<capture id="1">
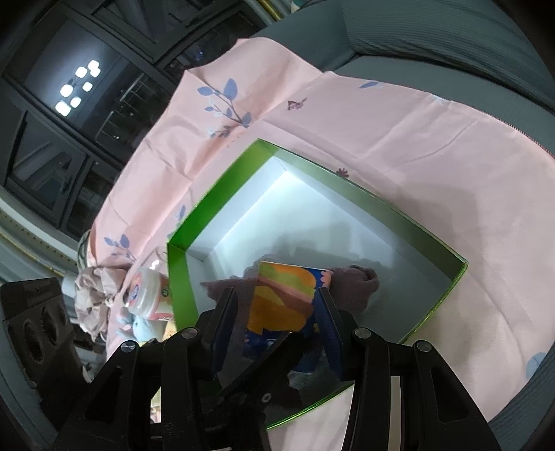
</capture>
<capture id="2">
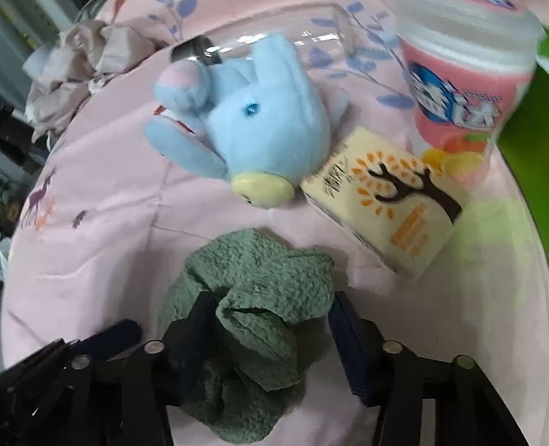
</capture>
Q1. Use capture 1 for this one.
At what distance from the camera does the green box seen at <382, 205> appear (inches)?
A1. 4.9 inches, roughly.

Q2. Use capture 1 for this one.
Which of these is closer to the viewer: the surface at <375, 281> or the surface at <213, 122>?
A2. The surface at <375, 281> is the nearer one.

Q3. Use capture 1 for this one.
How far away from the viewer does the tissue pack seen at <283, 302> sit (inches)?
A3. 5.5 inches or so.

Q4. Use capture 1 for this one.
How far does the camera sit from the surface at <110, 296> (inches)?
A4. 24.0 inches.

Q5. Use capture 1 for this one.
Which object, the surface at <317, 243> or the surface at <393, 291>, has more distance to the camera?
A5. The surface at <317, 243> is deeper.

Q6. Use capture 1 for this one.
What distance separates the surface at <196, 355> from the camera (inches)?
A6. It's about 2.7 inches away.

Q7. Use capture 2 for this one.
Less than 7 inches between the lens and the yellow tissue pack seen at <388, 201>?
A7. yes

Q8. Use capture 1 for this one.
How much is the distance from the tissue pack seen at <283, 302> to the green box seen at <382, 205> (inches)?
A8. Estimated: 3.6 inches.

